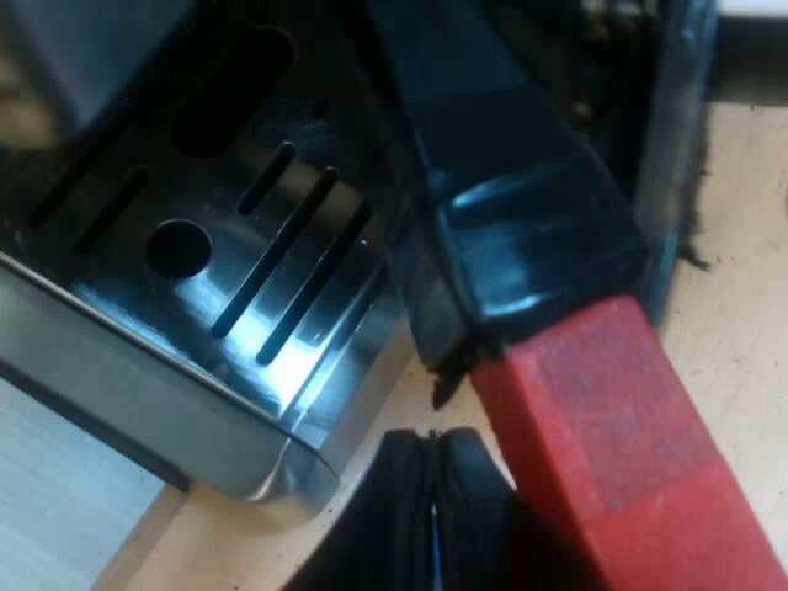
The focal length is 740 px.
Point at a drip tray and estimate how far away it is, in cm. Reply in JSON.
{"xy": [201, 304], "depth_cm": 22.1}
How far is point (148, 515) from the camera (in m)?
0.213
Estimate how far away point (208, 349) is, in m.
0.218
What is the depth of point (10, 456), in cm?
20.8
